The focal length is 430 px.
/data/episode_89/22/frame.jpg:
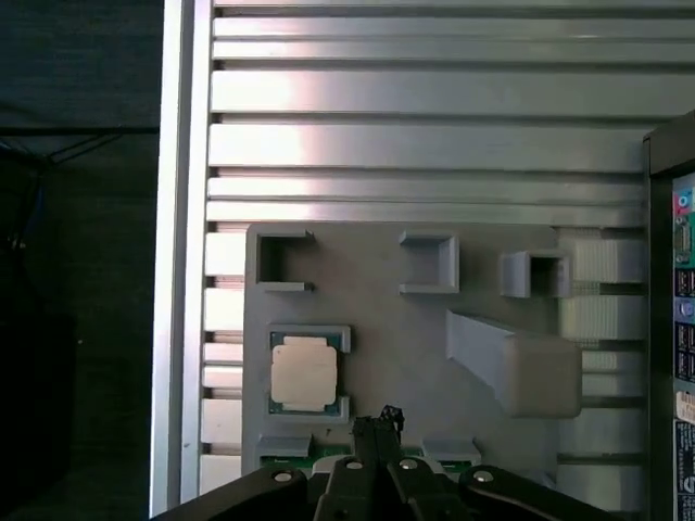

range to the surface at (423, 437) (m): 0.296
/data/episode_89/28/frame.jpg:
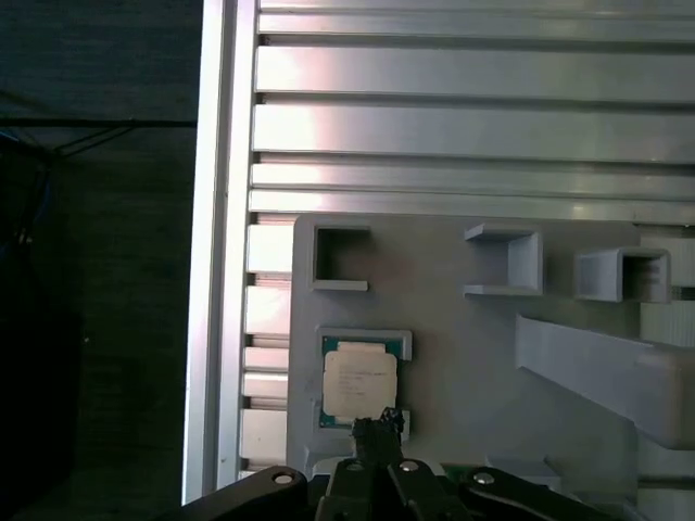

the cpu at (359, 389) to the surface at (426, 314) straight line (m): 0.062
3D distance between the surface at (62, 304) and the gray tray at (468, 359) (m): 1.214
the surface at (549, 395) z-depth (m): 0.265
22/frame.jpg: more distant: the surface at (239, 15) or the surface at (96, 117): surface at (96, 117)
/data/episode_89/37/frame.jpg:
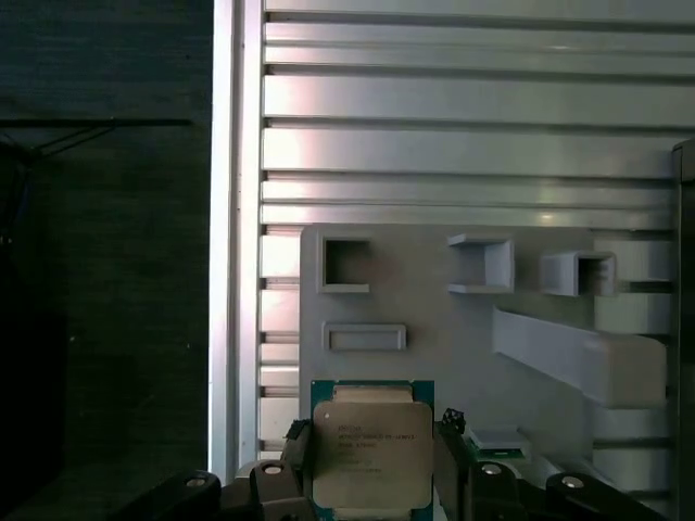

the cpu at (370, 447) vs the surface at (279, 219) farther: surface at (279, 219)
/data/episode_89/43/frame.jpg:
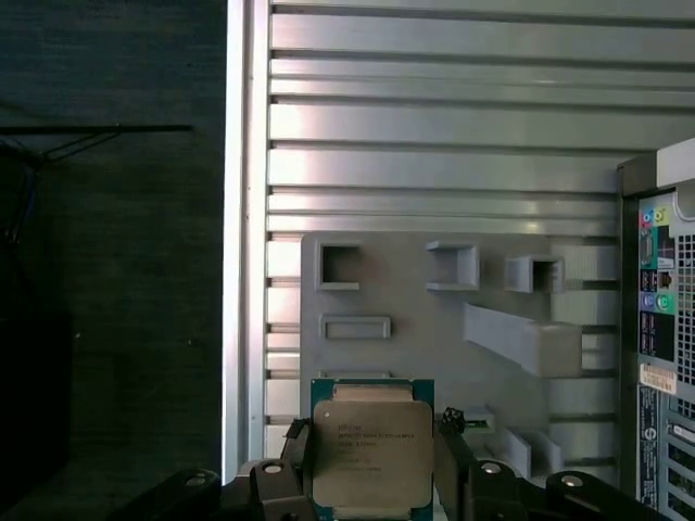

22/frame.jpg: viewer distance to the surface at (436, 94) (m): 0.308
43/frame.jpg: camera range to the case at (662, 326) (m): 0.339
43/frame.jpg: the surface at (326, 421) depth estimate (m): 0.154
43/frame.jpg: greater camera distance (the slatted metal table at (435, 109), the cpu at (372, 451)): slatted metal table
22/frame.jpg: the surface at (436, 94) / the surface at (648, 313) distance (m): 0.210
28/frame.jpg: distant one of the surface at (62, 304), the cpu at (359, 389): surface at (62, 304)
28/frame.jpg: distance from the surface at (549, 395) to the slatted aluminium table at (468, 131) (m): 0.174
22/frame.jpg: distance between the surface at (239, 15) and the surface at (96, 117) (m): 1.101
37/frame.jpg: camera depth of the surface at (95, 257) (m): 1.149
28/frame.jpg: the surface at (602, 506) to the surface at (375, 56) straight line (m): 0.315
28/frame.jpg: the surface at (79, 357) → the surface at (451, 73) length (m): 1.216
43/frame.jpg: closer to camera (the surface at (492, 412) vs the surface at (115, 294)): surface at (492, 412)
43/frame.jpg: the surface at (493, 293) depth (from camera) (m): 0.374
